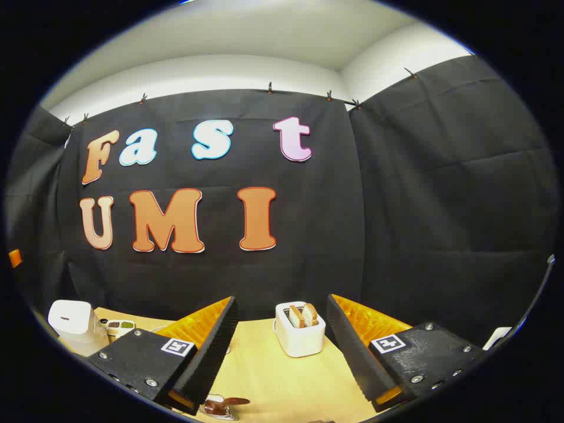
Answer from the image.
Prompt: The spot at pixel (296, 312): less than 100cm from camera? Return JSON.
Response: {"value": true}

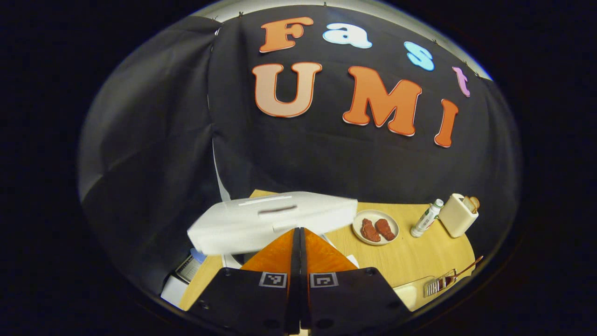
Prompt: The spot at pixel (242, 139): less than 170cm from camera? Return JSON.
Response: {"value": true}

